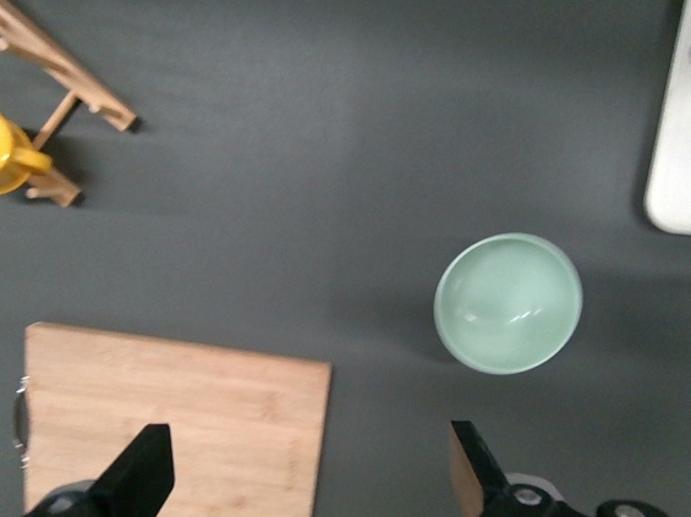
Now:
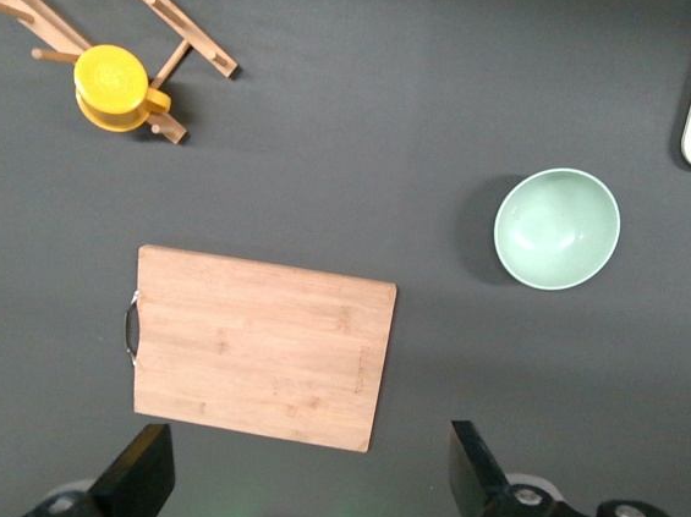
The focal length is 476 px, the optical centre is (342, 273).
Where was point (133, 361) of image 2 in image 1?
[24, 458]
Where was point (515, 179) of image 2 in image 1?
[460, 244]
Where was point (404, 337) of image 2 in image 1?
[341, 425]
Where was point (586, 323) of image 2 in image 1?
[549, 404]
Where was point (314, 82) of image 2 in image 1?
[227, 136]
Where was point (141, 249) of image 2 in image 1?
[29, 329]
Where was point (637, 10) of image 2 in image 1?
[588, 56]
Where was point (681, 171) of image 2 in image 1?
[647, 234]
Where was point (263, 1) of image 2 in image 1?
[164, 45]
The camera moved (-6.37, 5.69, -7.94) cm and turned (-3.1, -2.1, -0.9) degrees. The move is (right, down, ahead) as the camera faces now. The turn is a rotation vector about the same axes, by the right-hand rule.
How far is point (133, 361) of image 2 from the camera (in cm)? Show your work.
Same point in image 1: (24, 458)
Lens distortion: small
With the camera's turn undone = (24, 458) rotated by (3.1, 2.1, 0.9) degrees = (52, 420)
Shift in x = 52 - 133 = -81 px
Pixels from centre = 52 - 342 = -290 px
Depth = (focal length · move right - pixels from centre · move ahead) / shift = (476 · (-6.37) - (-290) · (-7.94)) / (-81) = (-3032.12 - 2302.6) / (-81) = -5334.72 / (-81) = 65.9 cm
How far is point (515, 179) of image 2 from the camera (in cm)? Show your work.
Same point in image 1: (460, 244)
Lens distortion: small
With the camera's turn undone = (460, 244) rotated by (3.1, 2.1, 0.9) degrees = (480, 220)
Shift in y = 220 - 179 = 41 px
Pixels from centre = 220 - 273 = -53 px
Depth = (focal length · move down - pixels from centre · move ahead) / shift = (476 · 5.69 - (-53) · (-7.94)) / 41 = (2708.44 - 420.82) / 41 = 2287.62 / 41 = 55.8 cm
